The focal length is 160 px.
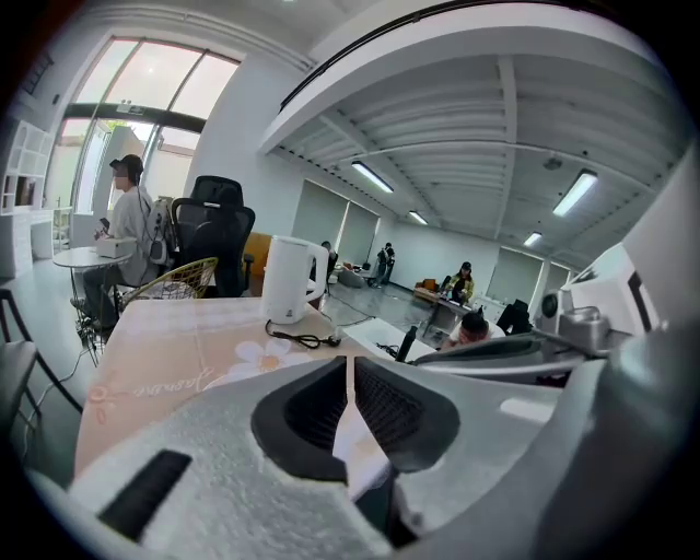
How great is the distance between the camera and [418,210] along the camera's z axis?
4482 millimetres

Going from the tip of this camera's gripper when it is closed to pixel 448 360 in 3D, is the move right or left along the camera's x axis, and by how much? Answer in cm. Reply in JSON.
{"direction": "right", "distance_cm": 6.1}

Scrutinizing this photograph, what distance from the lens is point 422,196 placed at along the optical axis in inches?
149.91

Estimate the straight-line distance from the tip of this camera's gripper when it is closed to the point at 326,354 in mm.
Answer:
335

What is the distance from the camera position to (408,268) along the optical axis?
5.42 meters

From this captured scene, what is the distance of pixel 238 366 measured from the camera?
27.6 cm

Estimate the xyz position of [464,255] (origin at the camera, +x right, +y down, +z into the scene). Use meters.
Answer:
(3.600, -0.675, 4.594)

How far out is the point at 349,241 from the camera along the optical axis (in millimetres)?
5104

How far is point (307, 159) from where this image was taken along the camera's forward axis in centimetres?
339.4

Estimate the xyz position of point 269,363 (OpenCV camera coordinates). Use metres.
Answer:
(-0.176, 0.191, 0.316)

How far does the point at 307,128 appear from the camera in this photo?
2.17 metres

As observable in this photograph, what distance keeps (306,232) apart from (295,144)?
2129 millimetres

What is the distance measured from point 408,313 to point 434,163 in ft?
10.47

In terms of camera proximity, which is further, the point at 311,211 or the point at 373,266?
the point at 373,266

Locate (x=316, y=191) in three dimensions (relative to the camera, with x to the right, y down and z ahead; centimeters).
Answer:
(-89.7, -226.6, 407.6)

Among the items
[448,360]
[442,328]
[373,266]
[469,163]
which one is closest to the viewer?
[448,360]

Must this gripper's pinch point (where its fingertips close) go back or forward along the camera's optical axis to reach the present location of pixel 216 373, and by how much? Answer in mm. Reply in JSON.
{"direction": "forward", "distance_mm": 127}

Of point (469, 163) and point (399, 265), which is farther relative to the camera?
point (399, 265)

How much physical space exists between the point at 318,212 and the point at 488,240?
5209 mm

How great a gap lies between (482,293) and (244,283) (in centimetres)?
591.4

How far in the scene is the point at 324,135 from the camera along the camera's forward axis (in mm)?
2296

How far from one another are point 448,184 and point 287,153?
3561 mm

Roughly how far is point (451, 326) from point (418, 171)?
3.00m

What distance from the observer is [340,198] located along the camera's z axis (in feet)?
15.26

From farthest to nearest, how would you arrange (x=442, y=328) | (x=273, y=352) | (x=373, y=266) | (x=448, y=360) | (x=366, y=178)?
(x=373, y=266) > (x=366, y=178) > (x=442, y=328) > (x=273, y=352) > (x=448, y=360)

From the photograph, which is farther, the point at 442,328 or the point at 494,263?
the point at 494,263

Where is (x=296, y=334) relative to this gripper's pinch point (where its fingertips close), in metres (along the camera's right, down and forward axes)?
(-0.164, 0.115, 0.346)
